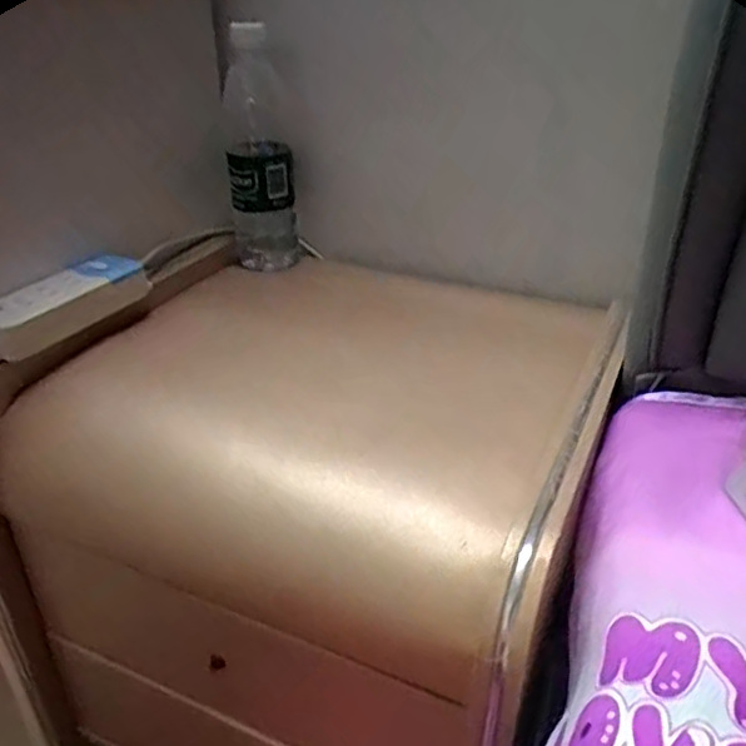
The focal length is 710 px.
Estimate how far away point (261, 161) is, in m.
0.64
